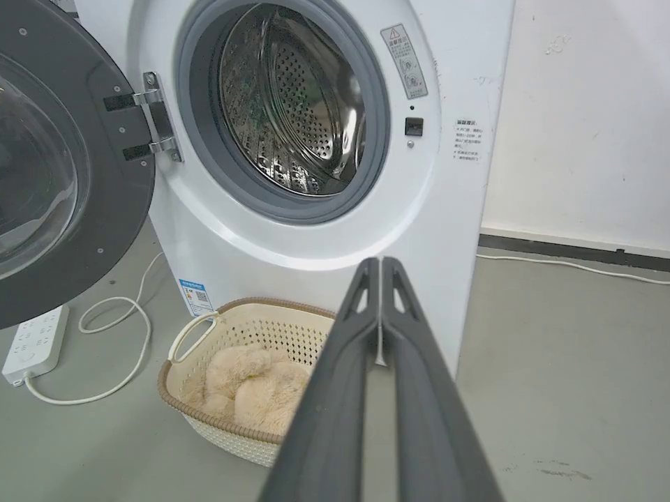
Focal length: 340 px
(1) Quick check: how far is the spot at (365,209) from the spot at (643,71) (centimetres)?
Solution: 71.1
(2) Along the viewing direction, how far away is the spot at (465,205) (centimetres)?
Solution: 41.9
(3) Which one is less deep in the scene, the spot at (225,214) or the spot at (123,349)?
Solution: spot at (225,214)
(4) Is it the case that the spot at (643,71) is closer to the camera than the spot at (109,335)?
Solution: Yep
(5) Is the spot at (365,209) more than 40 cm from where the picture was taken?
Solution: Yep
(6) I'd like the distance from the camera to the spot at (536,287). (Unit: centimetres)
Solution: 84.6
